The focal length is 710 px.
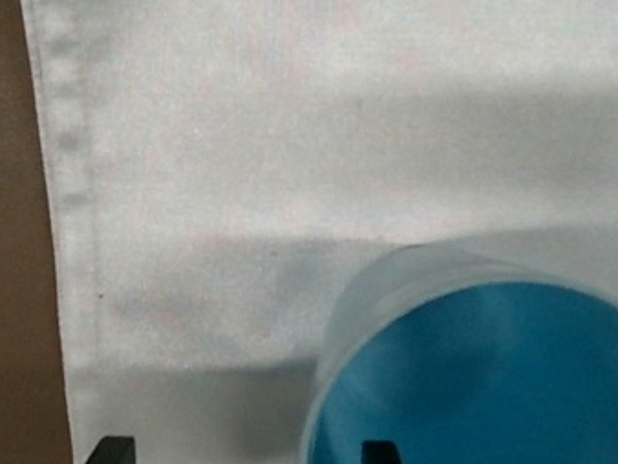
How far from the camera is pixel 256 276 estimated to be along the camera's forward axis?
208 millimetres

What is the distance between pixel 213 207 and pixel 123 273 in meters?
0.033

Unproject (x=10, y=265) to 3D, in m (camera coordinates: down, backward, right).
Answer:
(0.010, -0.206, -0.088)

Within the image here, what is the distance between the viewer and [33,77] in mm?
190

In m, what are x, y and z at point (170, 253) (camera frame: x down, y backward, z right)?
(0.006, -0.205, -0.040)

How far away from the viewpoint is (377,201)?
208mm

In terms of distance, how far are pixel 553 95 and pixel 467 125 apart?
0.027 meters

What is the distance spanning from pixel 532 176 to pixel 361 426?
9.0 centimetres

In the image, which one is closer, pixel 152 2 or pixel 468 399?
pixel 152 2

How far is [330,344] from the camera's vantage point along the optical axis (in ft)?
0.642

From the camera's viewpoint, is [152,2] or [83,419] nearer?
[152,2]

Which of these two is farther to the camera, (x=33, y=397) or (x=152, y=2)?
(x=33, y=397)

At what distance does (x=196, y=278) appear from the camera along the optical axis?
0.206 metres

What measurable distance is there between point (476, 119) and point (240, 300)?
0.087 m

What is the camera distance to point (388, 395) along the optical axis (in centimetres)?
21.2

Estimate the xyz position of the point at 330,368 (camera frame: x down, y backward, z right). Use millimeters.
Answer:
(34, -178, 5)

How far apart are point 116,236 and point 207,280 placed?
0.029 meters

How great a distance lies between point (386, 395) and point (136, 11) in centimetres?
13.1

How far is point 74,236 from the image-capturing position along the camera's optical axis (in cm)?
20.3

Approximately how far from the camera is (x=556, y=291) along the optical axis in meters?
0.198

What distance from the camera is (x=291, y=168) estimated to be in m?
0.204
